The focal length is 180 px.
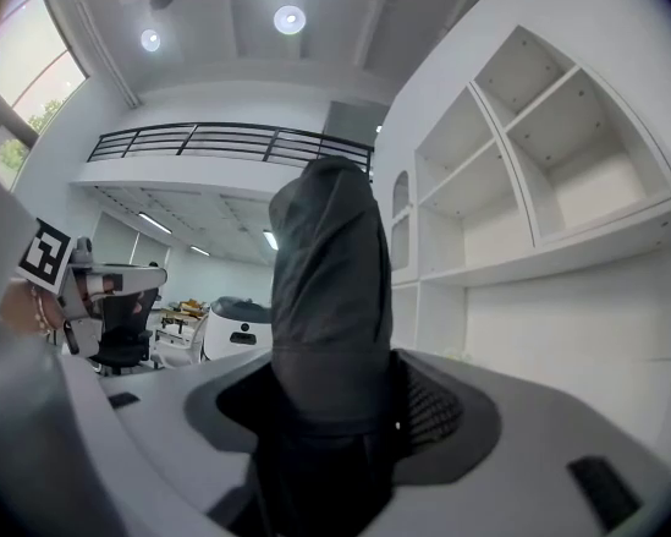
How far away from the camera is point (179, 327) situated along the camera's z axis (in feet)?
6.36

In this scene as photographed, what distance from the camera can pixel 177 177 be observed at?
1.90 m

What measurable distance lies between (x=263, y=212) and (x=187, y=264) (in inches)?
155.83

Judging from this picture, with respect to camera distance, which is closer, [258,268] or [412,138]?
[412,138]

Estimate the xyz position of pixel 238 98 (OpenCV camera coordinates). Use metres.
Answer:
(-1.998, -3.414, 2.651)

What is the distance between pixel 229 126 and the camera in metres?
2.30

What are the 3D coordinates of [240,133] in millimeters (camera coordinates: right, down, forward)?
(-1514, -2086, 2301)

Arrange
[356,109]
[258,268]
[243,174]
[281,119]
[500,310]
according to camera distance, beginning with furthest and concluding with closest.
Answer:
[258,268] → [356,109] → [281,119] → [243,174] → [500,310]

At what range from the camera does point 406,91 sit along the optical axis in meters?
1.54

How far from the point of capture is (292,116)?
284.1 centimetres

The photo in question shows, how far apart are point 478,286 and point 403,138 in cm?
164.5

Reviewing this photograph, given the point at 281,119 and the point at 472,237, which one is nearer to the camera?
the point at 472,237

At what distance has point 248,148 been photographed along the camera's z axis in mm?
2343

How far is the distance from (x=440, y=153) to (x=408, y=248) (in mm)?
522

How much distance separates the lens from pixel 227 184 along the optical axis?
2024mm

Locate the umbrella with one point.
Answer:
[329, 300]

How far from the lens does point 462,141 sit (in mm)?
624

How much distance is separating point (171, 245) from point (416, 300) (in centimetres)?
702.5
